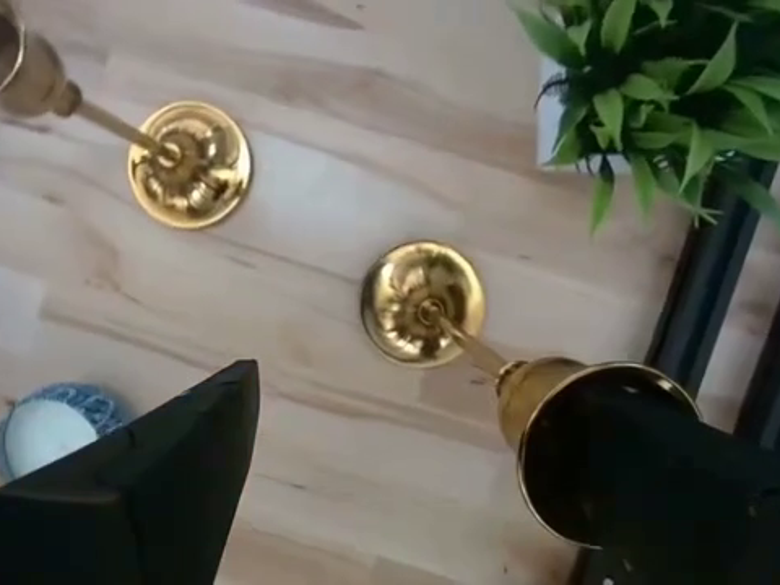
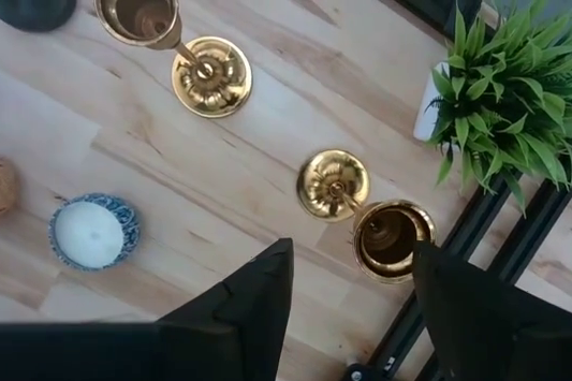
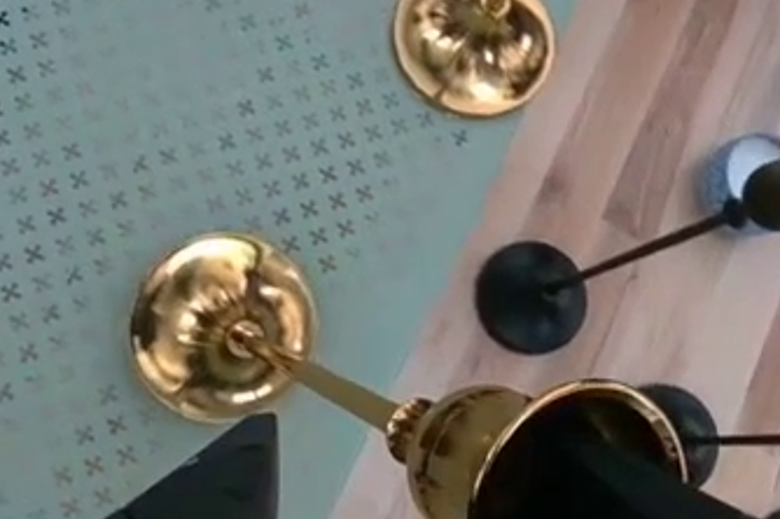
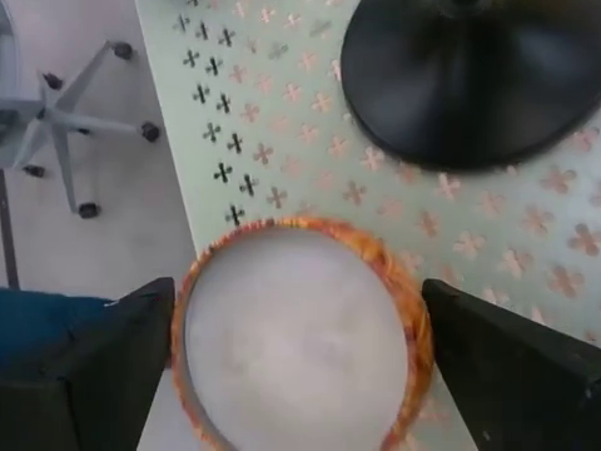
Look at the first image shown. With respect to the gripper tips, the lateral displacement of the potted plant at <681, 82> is 8 cm to the right.
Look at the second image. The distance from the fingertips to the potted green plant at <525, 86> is 14 cm.
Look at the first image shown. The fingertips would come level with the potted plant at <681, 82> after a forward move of 7 cm.
